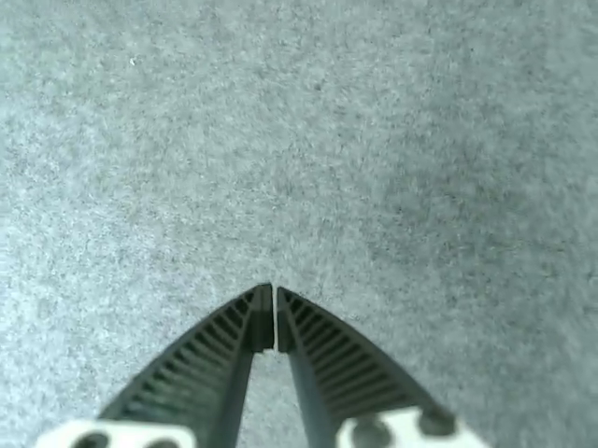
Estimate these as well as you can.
farther target (point column 395, row 423, point column 142, row 241): point column 142, row 241
measured depth of point column 135, row 283: 253 millimetres
estimated depth of point column 59, row 327: 254 millimetres
sensor-to-point column 180, row 287 distance: 250 millimetres
